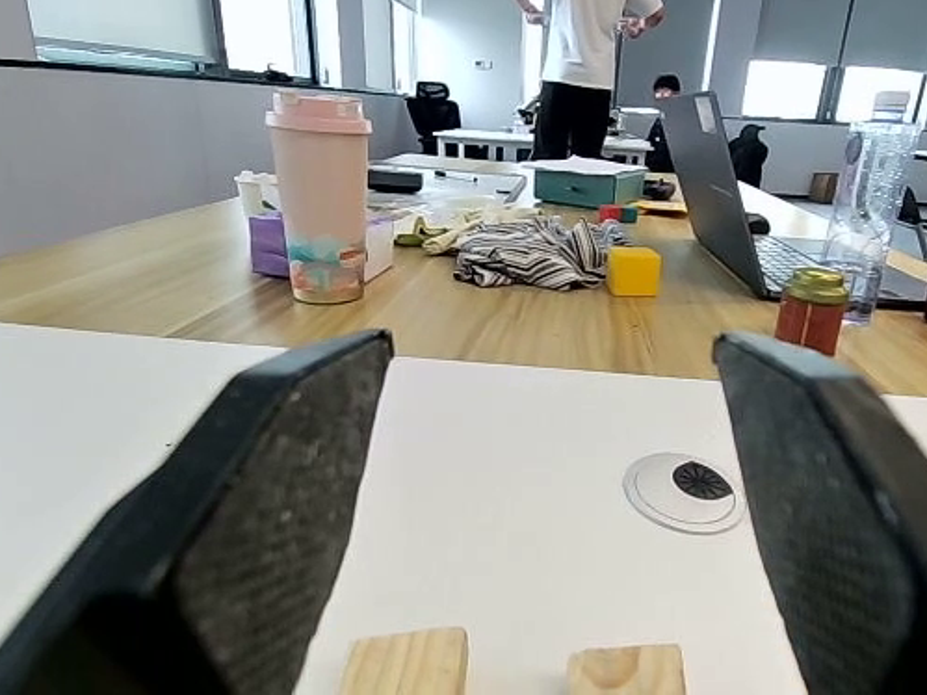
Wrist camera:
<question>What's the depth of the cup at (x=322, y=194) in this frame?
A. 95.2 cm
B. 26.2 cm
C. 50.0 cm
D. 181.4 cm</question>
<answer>C.</answer>
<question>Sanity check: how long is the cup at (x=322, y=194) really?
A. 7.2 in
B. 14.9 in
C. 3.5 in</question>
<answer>A.</answer>
